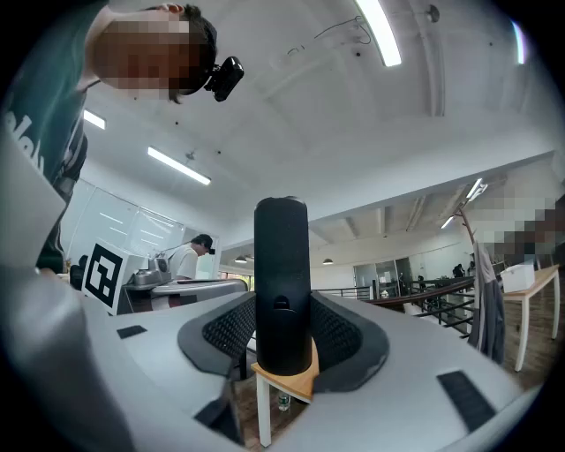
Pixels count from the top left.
Prompt: If I drew a straight line from the spot at pixel x=360, y=256 to the spot at pixel x=326, y=144, how long would it be?
a) 1.49 metres
b) 2.38 metres
c) 3.79 metres
d) 6.04 metres
Response: d

Prompt: If I drew a straight line from the spot at pixel x=192, y=204 to the spot at pixel x=241, y=228, how long would it be?
a) 1.50 metres
b) 0.53 metres
c) 0.31 metres
d) 0.89 metres
Response: a

Prompt: If I drew a straight line from the spot at pixel x=313, y=142 to the spot at pixel x=173, y=214, how long would it be?
a) 1.90 metres
b) 13.41 metres
c) 3.65 metres
d) 6.99 metres
Response: c

Prompt: Distance of the spot at pixel x=220, y=172 from the lens?
a) 5.97 metres
b) 3.13 metres
Response: b

Prompt: More than 6 metres between the camera and the spot at pixel x=241, y=228?
a) Yes
b) No
Response: b

Prompt: Give me the range from the camera to the spot at pixel x=192, y=204.
a) 6.28 metres
b) 3.15 metres
Response: b

Prompt: Ranking the spot at pixel x=313, y=142 and the spot at pixel x=360, y=256 by distance from the camera, which comes out farther?
a) the spot at pixel x=360, y=256
b) the spot at pixel x=313, y=142
Response: a

